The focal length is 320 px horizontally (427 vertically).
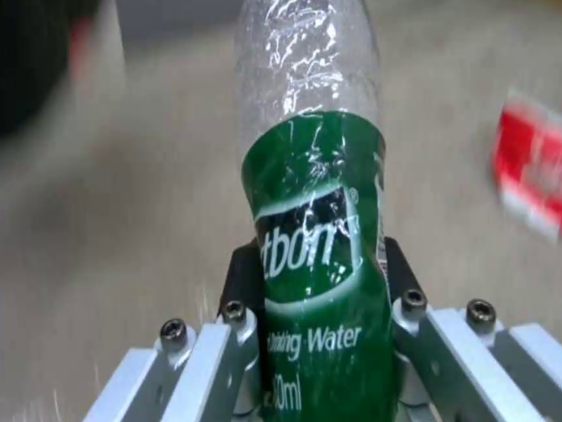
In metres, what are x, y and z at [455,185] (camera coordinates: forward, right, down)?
(0.459, 0.253, -0.028)

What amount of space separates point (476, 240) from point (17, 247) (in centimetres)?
56.0

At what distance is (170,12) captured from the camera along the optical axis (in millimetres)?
670

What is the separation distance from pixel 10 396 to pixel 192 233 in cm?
20.1

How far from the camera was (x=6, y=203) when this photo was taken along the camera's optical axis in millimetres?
424

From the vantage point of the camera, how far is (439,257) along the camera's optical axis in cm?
38.7

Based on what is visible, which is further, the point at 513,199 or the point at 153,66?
the point at 153,66

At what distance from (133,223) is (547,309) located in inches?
19.32

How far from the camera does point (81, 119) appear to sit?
53.3 centimetres

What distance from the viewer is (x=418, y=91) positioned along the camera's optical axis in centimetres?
60.1

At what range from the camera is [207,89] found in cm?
59.2

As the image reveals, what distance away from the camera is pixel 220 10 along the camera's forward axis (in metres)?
0.71

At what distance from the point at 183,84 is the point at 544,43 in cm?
81.8

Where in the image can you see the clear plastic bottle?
[314, 235]

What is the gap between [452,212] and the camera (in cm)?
42.9

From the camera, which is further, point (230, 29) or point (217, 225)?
point (230, 29)

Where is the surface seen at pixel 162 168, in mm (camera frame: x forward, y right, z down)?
(468, -171, -47)

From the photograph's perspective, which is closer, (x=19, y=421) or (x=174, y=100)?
(x=19, y=421)
